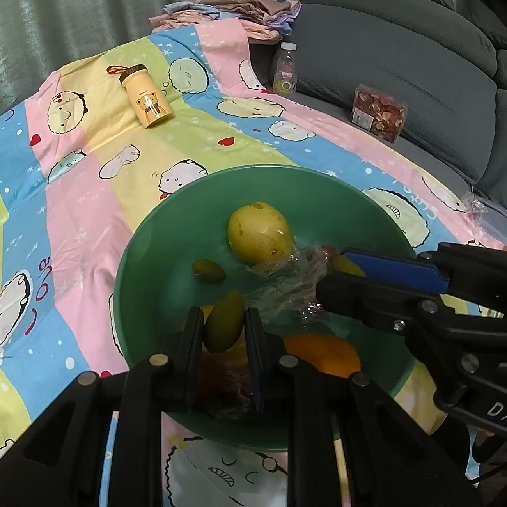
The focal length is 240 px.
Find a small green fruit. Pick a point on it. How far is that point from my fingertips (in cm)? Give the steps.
Where the fingertips would meet: pixel (226, 316), depth ≈ 13.1 cm
Small green fruit: pixel (208, 271), depth ≈ 20.8 cm
Ahead = object depth - fingertip depth = 20.8 - 13.1 = 7.7 cm
Right of the fingertips ≈ -1.6 cm
Down from the fingertips ≈ -1.9 cm
Total distance = √(ahead² + right² + down²) = √(7.7² + (-1.6)² + (-1.9)²) = 8.1 cm
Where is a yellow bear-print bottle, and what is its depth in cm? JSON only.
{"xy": [148, 101], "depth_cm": 37.4}
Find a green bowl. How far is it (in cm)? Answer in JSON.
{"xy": [152, 269], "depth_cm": 17.2}
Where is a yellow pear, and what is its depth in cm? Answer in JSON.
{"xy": [261, 231], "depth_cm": 18.6}
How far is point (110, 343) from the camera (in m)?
0.177
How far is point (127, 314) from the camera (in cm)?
13.2
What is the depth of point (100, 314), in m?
0.189
